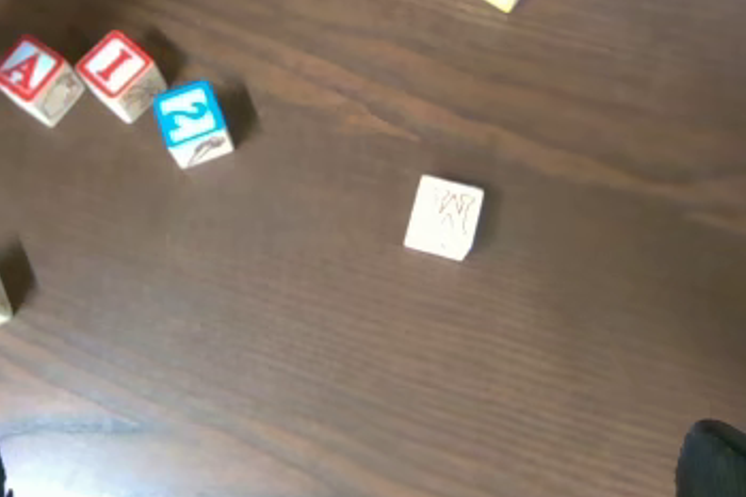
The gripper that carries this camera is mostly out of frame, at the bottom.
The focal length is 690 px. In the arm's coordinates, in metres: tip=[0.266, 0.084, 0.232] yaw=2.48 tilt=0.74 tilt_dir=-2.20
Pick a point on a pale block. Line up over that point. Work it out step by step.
Pale block: at (444, 225)
Spot straight below the gripper: (348, 453)
Error right in the image ≈ 0.045 m
Error up in the image ≈ 0.101 m
Image right, in the arm's axes = (cos(yaw), sin(yaw)) = (cos(2.48), sin(2.48)) = (-0.789, 0.614)
Image up, in the arm's axes = (-sin(yaw), cos(yaw)) = (-0.614, -0.789)
Move = error right × image right + error up × image up = 0.045 × (-0.789, 0.614) + 0.101 × (-0.614, -0.789) = (-0.098, -0.052) m
Goal = tip + move = (0.266, 0.084) + (-0.098, -0.052) = (0.168, 0.032) m
Distance to move = √((-0.098)² + (-0.052)²) = 0.111 m
Lined up before moving (within 0.02 m)? 0.111 ≥ 0.02, so no
